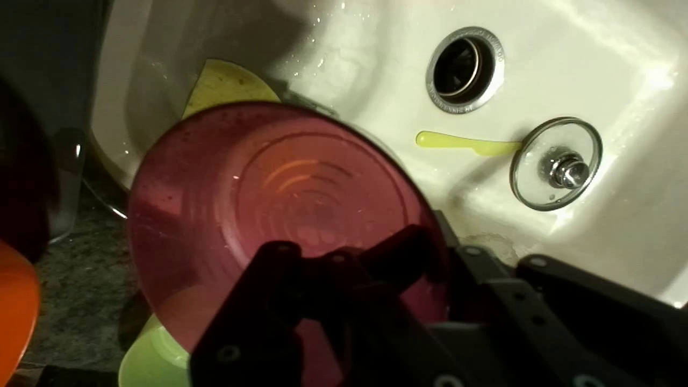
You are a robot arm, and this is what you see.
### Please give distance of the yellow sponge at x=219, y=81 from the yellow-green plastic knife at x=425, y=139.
A straight line from the yellow sponge at x=219, y=81 to the yellow-green plastic knife at x=425, y=139 would be 32.9 cm long.

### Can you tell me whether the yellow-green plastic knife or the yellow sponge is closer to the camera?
Of the yellow-green plastic knife and the yellow sponge, the one in front from the camera's view is the yellow sponge.

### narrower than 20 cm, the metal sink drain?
yes

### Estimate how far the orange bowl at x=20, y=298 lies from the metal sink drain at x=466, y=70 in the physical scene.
The metal sink drain at x=466, y=70 and the orange bowl at x=20, y=298 are 51.1 cm apart.

